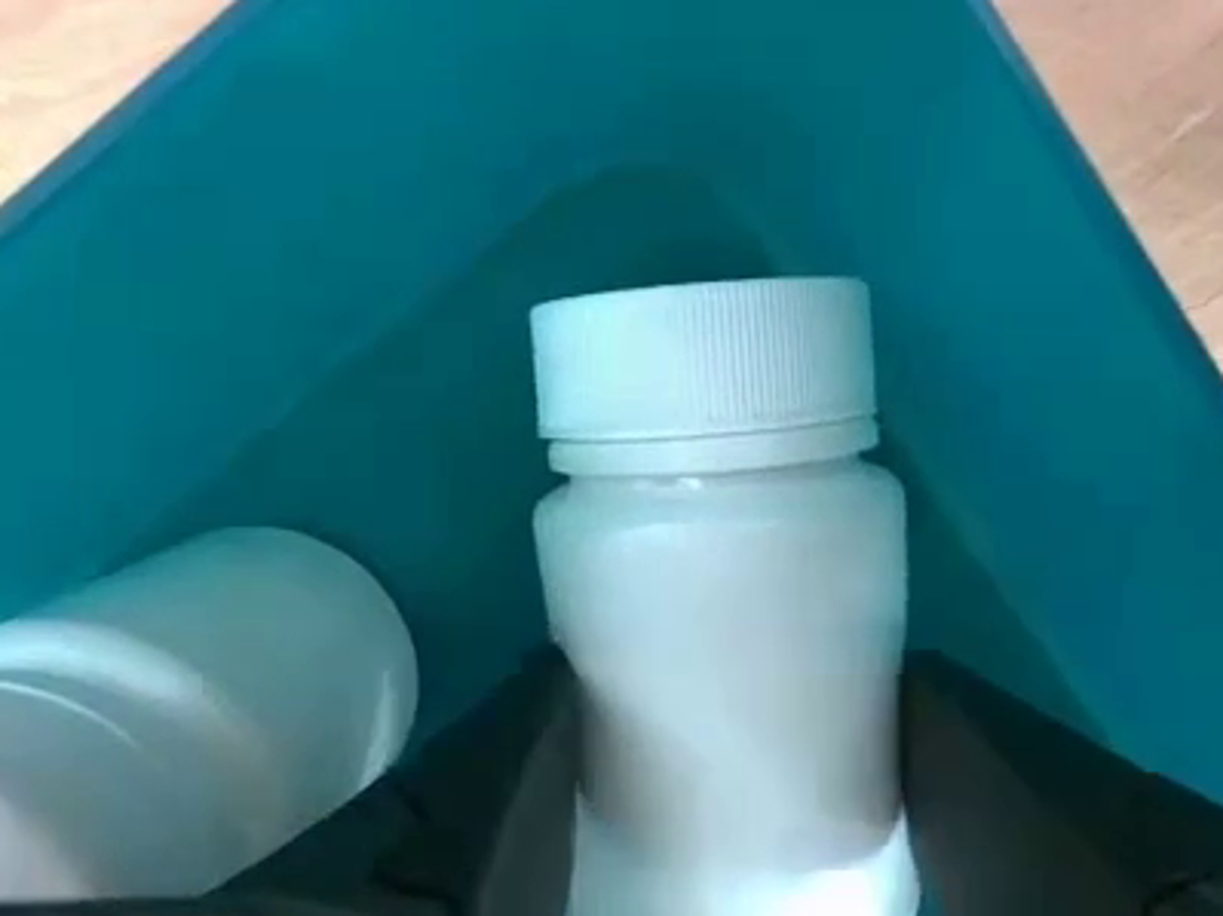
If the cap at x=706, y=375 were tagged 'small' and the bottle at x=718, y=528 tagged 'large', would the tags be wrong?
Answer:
no
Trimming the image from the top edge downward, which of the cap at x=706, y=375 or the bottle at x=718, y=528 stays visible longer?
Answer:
the bottle
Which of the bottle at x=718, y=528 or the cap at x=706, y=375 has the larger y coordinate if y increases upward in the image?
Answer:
the cap
